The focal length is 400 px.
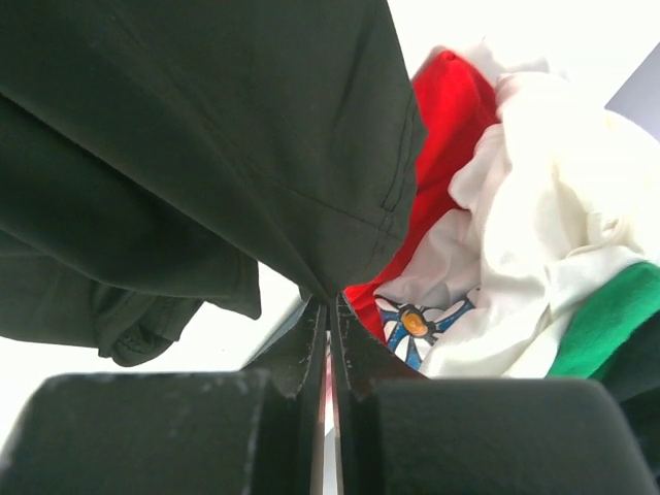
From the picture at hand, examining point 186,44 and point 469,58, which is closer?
point 186,44

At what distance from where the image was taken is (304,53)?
0.580 feet

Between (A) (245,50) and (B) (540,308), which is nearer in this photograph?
(A) (245,50)

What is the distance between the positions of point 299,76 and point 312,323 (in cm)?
12.2

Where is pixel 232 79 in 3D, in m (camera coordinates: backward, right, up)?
(-0.168, -0.041, 0.072)

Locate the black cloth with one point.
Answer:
(206, 134)

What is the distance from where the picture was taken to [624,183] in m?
0.200

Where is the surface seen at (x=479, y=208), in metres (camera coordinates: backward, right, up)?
(-0.212, 0.078, 0.023)

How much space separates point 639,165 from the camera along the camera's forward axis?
0.734 ft

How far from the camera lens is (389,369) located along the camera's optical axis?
0.079m

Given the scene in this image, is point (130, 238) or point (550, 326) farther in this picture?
point (550, 326)

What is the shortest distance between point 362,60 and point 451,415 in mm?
194

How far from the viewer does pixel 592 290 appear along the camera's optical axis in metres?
0.190

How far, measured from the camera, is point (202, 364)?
0.898 ft

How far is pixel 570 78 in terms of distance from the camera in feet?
1.008

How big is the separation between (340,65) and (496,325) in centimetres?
14.7

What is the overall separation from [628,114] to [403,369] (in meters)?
0.457

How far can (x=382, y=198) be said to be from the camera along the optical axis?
0.728ft
